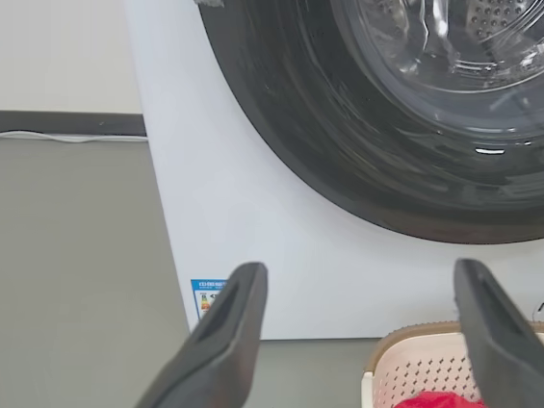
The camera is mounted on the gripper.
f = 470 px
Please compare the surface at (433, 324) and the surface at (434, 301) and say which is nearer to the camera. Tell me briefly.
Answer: The surface at (433, 324) is in front.
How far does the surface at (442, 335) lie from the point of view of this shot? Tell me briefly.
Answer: It's about 20.8 in away.
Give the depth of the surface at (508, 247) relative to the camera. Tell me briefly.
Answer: That's 22.3 in.
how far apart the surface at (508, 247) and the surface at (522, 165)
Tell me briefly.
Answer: ~5.5 in
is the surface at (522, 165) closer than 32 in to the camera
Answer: Yes
